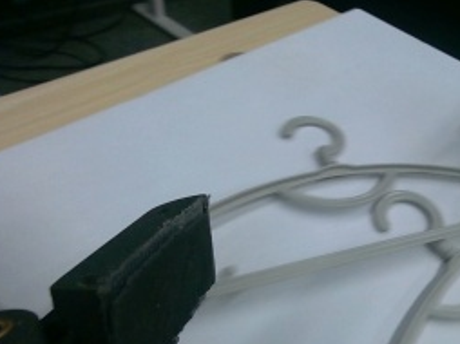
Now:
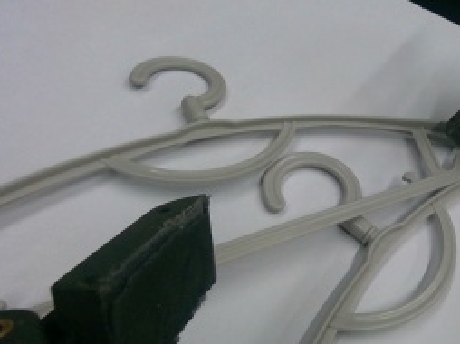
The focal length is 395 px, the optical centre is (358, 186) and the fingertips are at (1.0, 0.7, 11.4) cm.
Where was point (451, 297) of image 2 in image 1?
out of view
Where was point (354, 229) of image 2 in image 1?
[439, 248]
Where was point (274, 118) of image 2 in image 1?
[381, 165]
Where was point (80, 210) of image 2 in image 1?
[258, 220]
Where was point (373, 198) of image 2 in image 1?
[452, 227]
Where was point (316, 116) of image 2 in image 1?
[410, 165]
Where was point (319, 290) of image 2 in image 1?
[412, 290]
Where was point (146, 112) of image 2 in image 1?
[293, 156]
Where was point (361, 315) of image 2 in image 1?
[444, 307]
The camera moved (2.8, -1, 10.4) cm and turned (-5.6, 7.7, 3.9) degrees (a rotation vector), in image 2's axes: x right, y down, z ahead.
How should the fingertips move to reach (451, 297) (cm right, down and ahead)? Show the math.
In image 1: out of view, so can't triangulate
Depth by eye ≈ 24.3 cm
Right of the camera = (x − centre x) × depth / focal length = (451 − 358) × 24.3 / 395 = 5.7 cm
Down from the camera = (y − centre y) × depth / focal length = (297 − 186) × 24.3 / 395 = 6.8 cm
From the fingertips = (right, down, depth) − fingertips = (5.7, 6.8, 24.3) − (1.0, 0.7, 11.4) = (4.7, 6.1, 12.9) cm
Between the fingers? no
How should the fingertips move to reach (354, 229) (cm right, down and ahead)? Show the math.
In image 1: (439, 248)
Lens distortion: small
Without the rotation = (439, 248) rotated by (5.6, -7.7, -3.9) degrees = (387, 204)
Parallax in x = 387 − 354 = 33 px
Pixels from centre = 387 − 358 = 29 px
Depth = (focal length × move right − pixels from centre × move ahead) / parallax = (395 × 2.8 − 29 × 10.4) / 33 = (1106 − 301.6) / 33 = 804.4 / 33 = 24.4 cm
Right of the camera = (x − centre x) × depth / focal length = (354 − 358) × 24.4 / 395 = -0.2 cm
Down from the camera = (y − centre y) × depth / focal length = (229 − 186) × 24.4 / 395 = 2.7 cm
From the fingertips = (right, down, depth) − fingertips = (-0.2, 2.7, 24.4) − (1.0, 0.7, 11.4) = (-1.2, 2.0, 13.0) cm
Between the fingers? no
